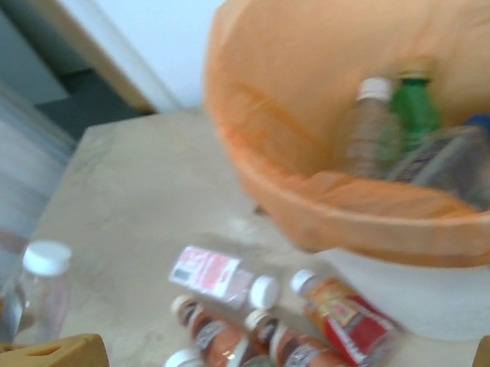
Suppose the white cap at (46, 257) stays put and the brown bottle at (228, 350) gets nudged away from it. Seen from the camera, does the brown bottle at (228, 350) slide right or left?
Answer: Right
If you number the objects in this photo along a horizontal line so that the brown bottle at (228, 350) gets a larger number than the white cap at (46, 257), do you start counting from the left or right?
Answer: Left
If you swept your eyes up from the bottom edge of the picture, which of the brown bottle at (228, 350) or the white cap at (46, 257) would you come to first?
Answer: The brown bottle
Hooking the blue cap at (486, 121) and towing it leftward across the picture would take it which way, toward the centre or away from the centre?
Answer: Toward the centre
